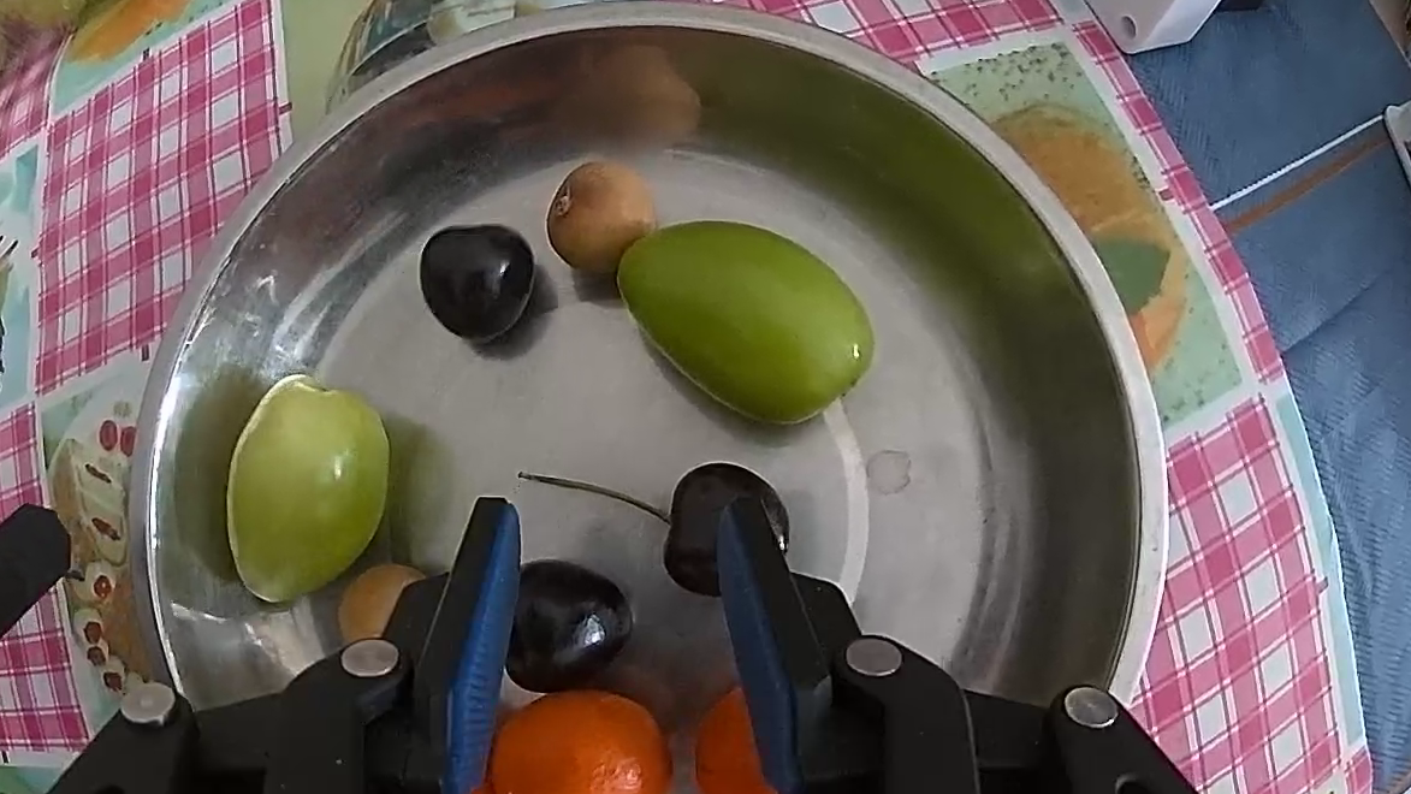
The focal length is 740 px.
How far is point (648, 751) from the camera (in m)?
0.13
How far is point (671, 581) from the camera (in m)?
0.16
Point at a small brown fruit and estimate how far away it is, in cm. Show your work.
Location: (599, 213)
Edge pixels: (560, 255), (636, 174)
Size in pixels = sqrt((636 - 560)^2 + (255 - 174)^2) = 111 px
Physical size ≈ 2.6 cm
Distance = focal length * physical size / size in pixels = 740 * 2.6 / 111 = 17.3 cm
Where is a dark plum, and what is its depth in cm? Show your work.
Location: (479, 272)
Edge pixels: (477, 225), (477, 341)
Size in pixels = 341 - 225 = 116 px
Physical size ≈ 2.7 cm
Distance = focal length * physical size / size in pixels = 740 * 2.7 / 116 = 17.2 cm
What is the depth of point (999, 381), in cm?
15.5
